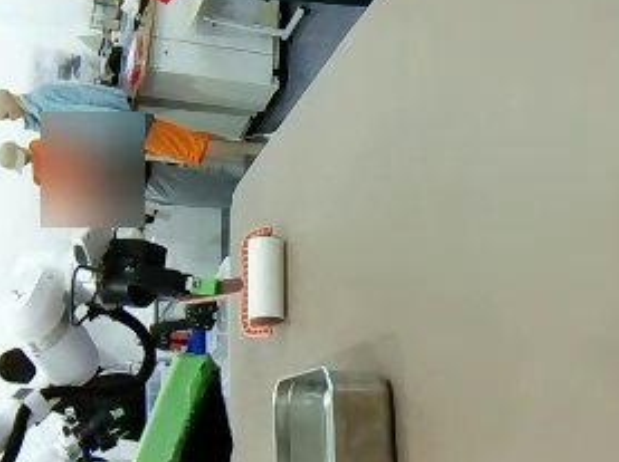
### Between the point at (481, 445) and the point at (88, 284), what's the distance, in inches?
29.0 inches

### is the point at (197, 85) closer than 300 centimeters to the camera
no

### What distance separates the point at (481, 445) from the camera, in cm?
50.7 centimeters

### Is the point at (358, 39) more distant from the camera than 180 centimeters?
no

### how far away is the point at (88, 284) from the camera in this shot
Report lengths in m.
1.109 meters

